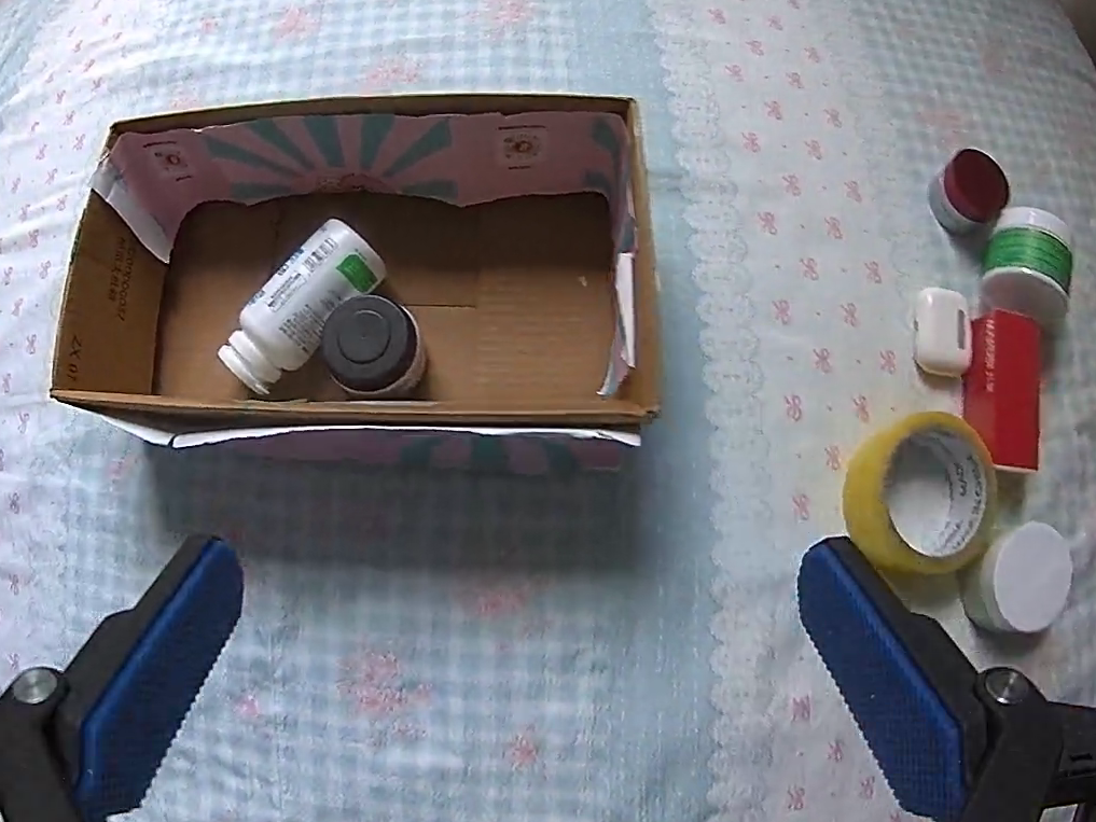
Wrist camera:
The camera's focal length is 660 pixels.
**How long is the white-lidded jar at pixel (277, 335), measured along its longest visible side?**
Around 0.108 m long.

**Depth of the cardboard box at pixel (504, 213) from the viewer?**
Approximately 0.410 m.

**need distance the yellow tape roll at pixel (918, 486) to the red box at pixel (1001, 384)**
Straight line: 0.086 m.

